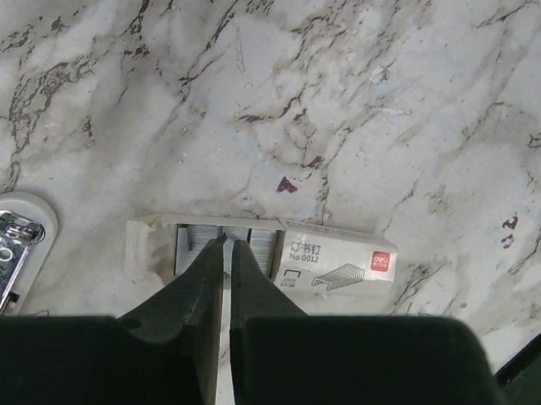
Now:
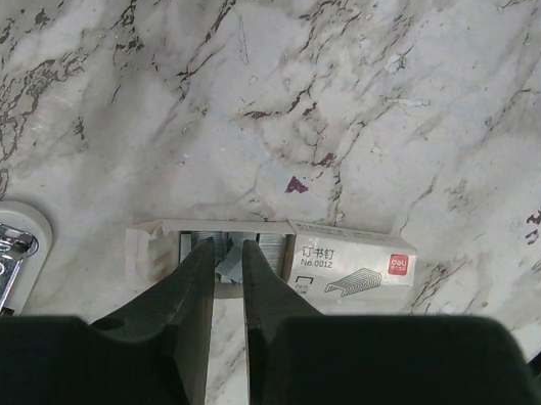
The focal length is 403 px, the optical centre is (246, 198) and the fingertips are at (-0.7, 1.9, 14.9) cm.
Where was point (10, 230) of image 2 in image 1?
[20, 219]
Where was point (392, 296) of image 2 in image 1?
[375, 291]
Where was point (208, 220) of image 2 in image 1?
[203, 215]
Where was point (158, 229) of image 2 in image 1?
[157, 222]
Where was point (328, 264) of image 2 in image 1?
[315, 259]
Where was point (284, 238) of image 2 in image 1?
[274, 234]
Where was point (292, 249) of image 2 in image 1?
[282, 244]
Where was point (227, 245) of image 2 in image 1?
[221, 239]
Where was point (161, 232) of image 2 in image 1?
[159, 225]
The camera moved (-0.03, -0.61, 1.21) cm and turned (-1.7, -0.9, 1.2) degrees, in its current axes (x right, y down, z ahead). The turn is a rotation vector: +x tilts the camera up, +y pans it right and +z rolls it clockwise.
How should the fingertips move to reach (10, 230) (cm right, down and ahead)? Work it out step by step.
Match in image 1: (20, 219)
Lens distortion: small
Corrected for the turn = (20, 219) rotated by (1.7, 0.9, -1.2) degrees = (29, 212)
Disparity in x = 29 - 10 = 19 px
Pixels from centre = 29 - 246 = -217 px
Depth = (focal length * move right - pixels from centre * move ahead) / disparity = (403 * (-0.03) - (-217) * 1.21) / 19 = (-12.09 - (-262.57)) / 19 = 250.48 / 19 = 13.2 cm
Right of the camera = (x - centre x) * depth / focal length = (10 - 246) * 13.2 / 403 = -7.7 cm
Down from the camera = (y - centre y) * depth / focal length = (230 - 198) * 13.2 / 403 = 1.0 cm
Offset = (right, down, depth) - fingertips = (-7.7, 1.0, 13.2) - (-0.7, 1.9, 14.9) = (-7.0, -0.9, -1.7) cm
Would closing now pinch that exact spot? no
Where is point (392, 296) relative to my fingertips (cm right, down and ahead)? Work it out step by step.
Match in image 1: (375, 291)
Lens distortion: small
Corrected for the turn = (375, 291) rotated by (1.7, 0.9, -1.2) degrees = (383, 276)
Disparity in y = 276 - 296 = -20 px
Pixels from centre = 276 - 198 = 78 px
Depth = (focal length * move down - pixels from centre * move ahead) / disparity = (403 * (-0.61) - 78 * 1.21) / (-20) = (-245.83 - 94.38) / (-20) = -340.21 / (-20) = 17.0 cm
Right of the camera = (x - centre x) * depth / focal length = (392 - 246) * 17.0 / 403 = 6.2 cm
Down from the camera = (y - centre y) * depth / focal length = (296 - 198) * 17.0 / 403 = 4.1 cm
Offset = (right, down, depth) - fingertips = (6.2, 4.1, 17.0) - (-0.7, 1.9, 14.9) = (6.9, 2.2, 2.1) cm
Would closing now pinch that exact spot? no
